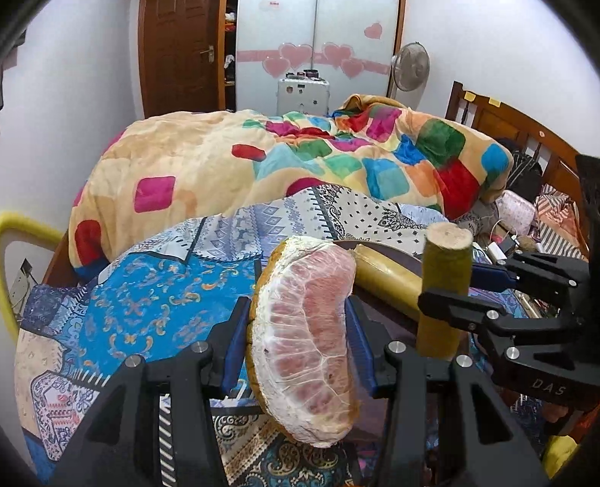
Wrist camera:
What's the camera depth reading for the spot at 361,80? I need it in cm. A rough figure will do. Spell it out. Answer: one hundred sixty-five centimetres
Please estimate how far the spot at 145,83 lies from the spot at 267,297. I need it in cm. A rough figure will do. Spell it out. Answer: two hundred seventy-six centimetres
Pick the nearer of the spot at 194,109 and the spot at 267,297. Answer: the spot at 267,297
I want to know how far the spot at 388,302 is from the camera. I need it in cm. A rough figure will do. Spell it out. Answer: nineteen centimetres
